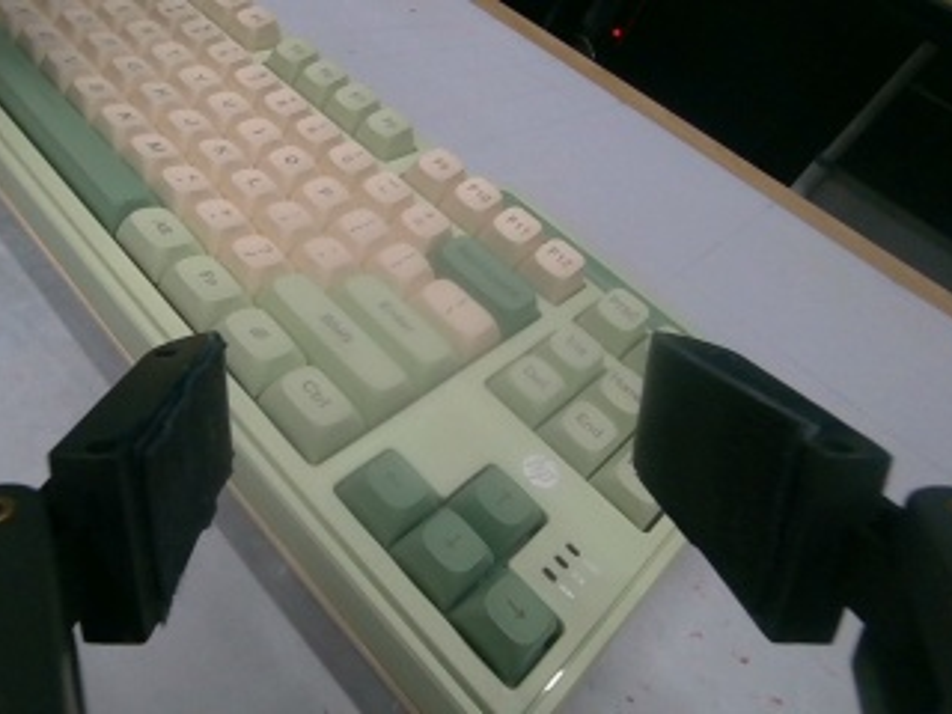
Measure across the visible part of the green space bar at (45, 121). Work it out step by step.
True size ≈ 1.6 cm
Opposite edges: (30, 135), (66, 104)
Size in the image = √((66 - 30)² + (135 - 104)²) = 48 px
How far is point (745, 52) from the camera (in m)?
1.522
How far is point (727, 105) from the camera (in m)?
1.576
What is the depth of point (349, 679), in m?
0.146
